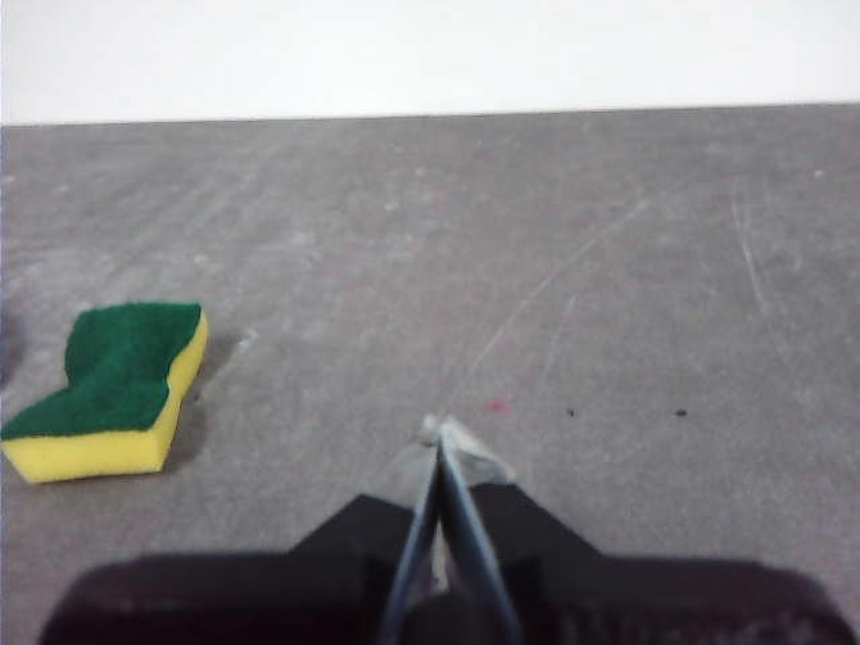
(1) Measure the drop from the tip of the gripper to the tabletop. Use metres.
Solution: 0.115 m.
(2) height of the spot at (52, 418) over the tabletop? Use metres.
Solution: 0.032 m.
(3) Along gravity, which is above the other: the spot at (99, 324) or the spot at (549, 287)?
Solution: The spot at (99, 324).
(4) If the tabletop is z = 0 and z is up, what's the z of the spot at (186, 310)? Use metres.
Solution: 0.034 m.
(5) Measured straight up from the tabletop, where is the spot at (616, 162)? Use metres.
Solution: 0.000 m.
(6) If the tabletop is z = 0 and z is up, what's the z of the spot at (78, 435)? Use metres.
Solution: 0.030 m.
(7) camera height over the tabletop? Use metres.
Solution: 0.212 m.
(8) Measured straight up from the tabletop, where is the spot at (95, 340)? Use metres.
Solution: 0.034 m.
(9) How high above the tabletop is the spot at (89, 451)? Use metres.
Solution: 0.020 m.
